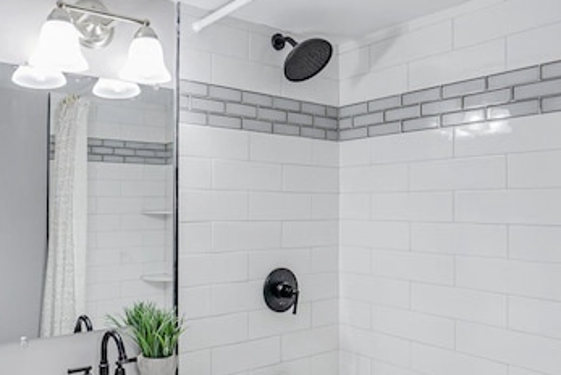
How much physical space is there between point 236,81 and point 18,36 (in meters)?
0.86

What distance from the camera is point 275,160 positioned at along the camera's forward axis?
2121mm

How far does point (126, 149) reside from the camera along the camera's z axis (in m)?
1.68

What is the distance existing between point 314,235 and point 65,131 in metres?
1.20

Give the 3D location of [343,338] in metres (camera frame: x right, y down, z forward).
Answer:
(0.28, 0.71, 2.33)

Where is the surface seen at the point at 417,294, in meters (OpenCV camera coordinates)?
(0.54, 0.44, 2.10)

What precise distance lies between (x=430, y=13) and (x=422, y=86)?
0.93 feet

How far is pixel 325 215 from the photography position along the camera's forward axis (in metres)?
2.33

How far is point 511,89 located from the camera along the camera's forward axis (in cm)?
190

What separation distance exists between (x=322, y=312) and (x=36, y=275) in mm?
1314

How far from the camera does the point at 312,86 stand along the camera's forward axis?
2.30 m

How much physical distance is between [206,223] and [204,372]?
576mm

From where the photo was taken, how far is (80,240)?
1537mm

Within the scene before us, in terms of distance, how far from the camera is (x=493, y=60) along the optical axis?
1955 millimetres

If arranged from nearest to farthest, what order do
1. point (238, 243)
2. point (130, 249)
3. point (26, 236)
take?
1. point (26, 236)
2. point (130, 249)
3. point (238, 243)

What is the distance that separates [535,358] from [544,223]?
0.45 m

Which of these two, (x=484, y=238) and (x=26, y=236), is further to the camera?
(x=484, y=238)

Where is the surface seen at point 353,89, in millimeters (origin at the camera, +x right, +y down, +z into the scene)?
(314, -446, 2390)

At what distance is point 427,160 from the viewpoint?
2.11 metres

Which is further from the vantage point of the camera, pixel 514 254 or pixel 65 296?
pixel 514 254

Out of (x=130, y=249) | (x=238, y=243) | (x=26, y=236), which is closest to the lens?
(x=26, y=236)

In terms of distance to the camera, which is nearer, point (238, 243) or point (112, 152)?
point (112, 152)

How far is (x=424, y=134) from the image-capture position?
2123 mm
